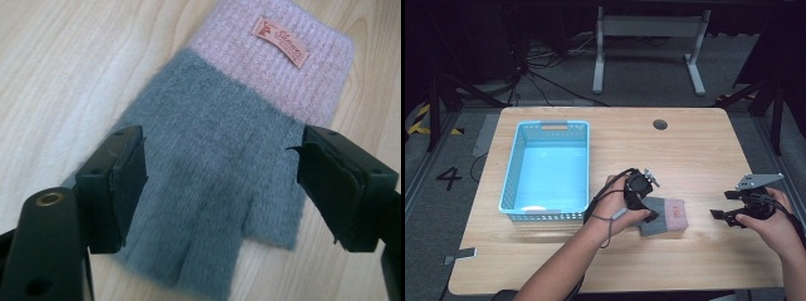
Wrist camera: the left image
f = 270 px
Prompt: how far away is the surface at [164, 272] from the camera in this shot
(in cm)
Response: I'd estimate 13.0 cm.

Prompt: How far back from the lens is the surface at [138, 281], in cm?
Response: About 13.7 cm from the camera.

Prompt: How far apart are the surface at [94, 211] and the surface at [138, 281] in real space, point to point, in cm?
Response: About 8.0 cm.

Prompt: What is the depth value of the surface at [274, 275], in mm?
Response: That's 145 mm.

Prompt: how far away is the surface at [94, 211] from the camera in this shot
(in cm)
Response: 7.4 cm or so.

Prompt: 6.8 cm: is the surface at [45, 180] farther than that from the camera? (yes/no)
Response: Yes

